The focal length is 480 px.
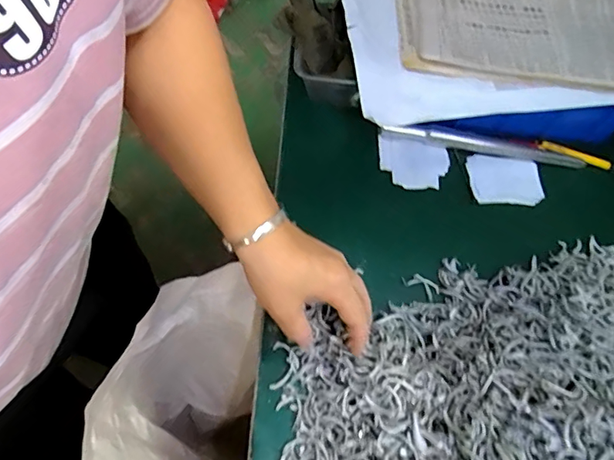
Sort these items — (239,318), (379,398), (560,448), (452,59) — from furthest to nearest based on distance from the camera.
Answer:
(239,318) → (452,59) → (379,398) → (560,448)

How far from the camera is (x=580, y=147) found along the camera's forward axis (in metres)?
0.56

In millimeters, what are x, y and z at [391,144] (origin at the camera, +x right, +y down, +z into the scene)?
(99, -99, 551)

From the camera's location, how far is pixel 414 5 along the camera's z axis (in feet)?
1.78

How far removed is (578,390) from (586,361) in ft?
0.08

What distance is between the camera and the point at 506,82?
1.596 feet

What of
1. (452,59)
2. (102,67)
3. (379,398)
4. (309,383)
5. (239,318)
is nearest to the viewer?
(102,67)

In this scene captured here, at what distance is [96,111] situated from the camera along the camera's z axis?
23.3 centimetres

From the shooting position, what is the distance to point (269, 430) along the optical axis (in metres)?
0.41

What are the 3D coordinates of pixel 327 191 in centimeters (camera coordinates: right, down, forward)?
(2.4, -4.4, 54.0)

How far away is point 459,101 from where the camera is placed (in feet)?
1.56

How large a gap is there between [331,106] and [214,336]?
30.9 centimetres

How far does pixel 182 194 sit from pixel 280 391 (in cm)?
81.5

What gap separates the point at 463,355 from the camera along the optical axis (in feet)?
1.36

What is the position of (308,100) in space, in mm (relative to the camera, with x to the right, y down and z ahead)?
(3, -157, 578)

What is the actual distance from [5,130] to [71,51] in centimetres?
4.3

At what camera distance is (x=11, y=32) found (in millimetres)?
174

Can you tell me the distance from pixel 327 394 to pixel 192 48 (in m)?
0.29

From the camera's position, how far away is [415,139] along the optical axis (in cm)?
55.3

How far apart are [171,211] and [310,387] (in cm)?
82.9

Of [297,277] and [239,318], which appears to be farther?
[239,318]

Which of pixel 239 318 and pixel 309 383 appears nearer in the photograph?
pixel 309 383

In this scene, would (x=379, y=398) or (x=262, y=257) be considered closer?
(x=262, y=257)
